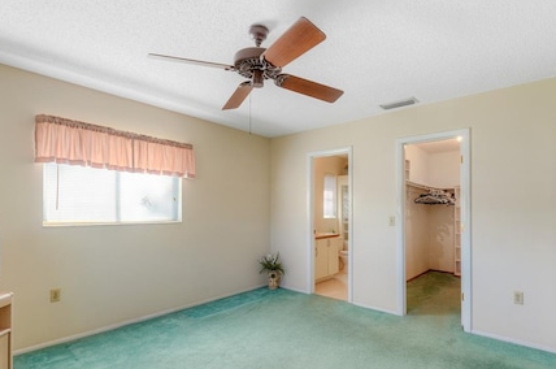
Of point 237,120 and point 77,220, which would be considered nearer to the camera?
point 77,220

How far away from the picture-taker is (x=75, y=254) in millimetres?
3008

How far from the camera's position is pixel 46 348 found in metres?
2.65

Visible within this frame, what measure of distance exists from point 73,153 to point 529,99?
175 inches

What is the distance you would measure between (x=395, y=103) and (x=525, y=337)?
2766 millimetres

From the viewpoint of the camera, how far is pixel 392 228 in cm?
378

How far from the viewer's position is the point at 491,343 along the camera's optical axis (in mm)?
2782

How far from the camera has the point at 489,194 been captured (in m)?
3.12

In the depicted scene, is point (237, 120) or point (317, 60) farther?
point (237, 120)

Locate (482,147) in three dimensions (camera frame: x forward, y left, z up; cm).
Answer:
(322, -216, 37)

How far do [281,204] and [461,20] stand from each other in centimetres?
351

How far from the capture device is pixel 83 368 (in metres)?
2.32

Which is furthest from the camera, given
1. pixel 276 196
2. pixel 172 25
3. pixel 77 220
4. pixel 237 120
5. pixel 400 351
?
pixel 276 196

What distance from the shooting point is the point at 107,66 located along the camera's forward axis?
2827 millimetres

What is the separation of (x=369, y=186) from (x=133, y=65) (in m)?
2.99

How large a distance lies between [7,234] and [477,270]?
14.9 feet

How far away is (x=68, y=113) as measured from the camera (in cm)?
310

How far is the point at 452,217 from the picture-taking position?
6.15 metres

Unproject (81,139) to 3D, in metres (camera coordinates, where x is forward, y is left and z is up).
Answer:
(3.08, 1.94, 0.42)

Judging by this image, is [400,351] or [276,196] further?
[276,196]

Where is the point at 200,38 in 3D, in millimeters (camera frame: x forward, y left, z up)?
(2358, 563, 1049)

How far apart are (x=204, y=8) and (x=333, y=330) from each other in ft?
10.1

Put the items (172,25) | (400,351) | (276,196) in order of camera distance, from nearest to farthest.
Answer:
(172,25) → (400,351) → (276,196)
